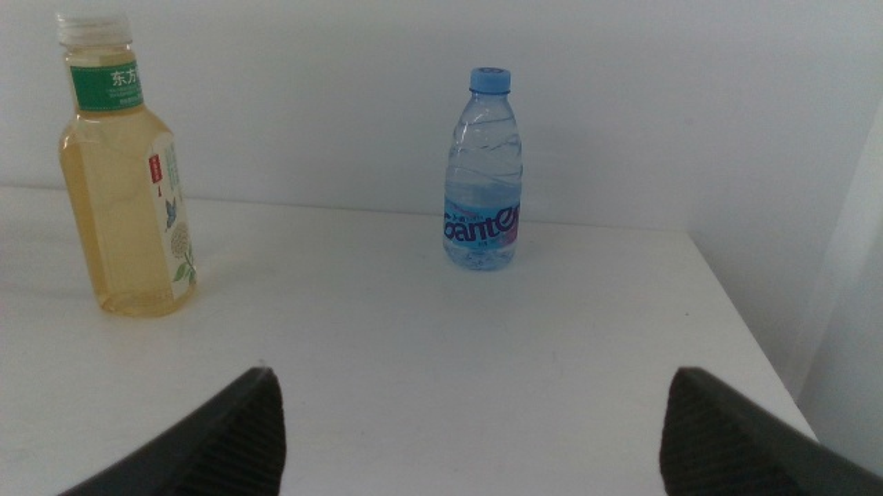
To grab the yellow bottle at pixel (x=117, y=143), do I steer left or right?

left

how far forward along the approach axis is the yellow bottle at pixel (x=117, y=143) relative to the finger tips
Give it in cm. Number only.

29.0

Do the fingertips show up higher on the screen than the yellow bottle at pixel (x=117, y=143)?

no

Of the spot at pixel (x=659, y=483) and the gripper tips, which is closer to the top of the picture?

the gripper tips

